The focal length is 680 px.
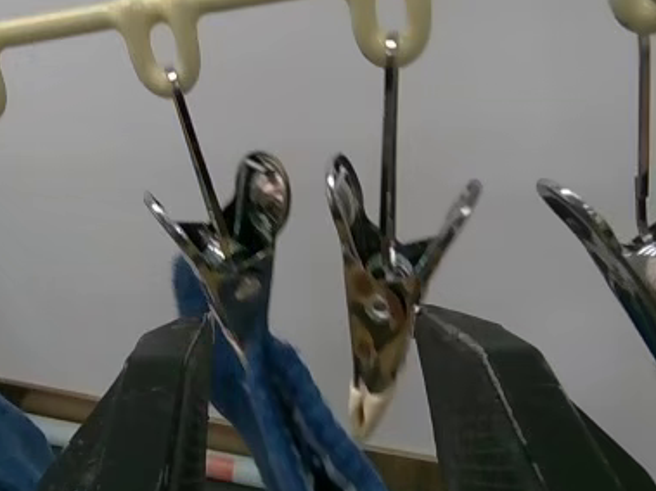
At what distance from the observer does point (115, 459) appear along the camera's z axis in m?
0.07

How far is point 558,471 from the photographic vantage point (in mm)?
68

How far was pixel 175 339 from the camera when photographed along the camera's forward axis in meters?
0.09

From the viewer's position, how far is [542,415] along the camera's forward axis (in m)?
0.07

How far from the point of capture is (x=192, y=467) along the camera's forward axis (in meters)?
0.08

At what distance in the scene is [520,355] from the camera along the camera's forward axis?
3.27 inches

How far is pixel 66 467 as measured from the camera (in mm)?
68

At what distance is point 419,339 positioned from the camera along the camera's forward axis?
4.27 inches

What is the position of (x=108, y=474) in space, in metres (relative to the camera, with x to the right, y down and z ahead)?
(-0.022, 0.023, 0.065)

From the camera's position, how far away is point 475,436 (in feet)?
0.28
